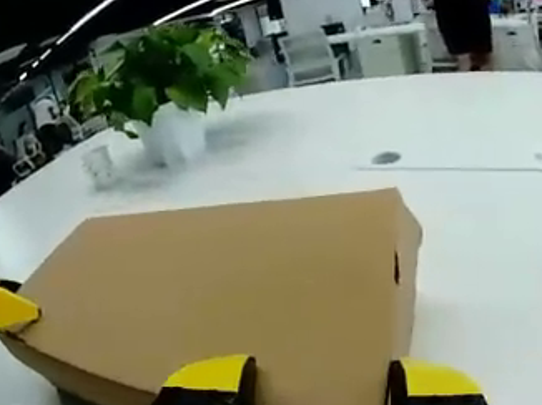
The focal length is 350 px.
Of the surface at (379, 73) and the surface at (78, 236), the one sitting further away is the surface at (379, 73).
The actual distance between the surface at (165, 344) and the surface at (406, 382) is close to 10.1cm.
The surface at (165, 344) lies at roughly 14.0cm from the camera.
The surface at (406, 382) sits 8.5cm from the camera.
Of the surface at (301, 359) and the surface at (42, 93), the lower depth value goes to the surface at (301, 359).
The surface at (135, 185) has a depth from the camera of 68.3cm.
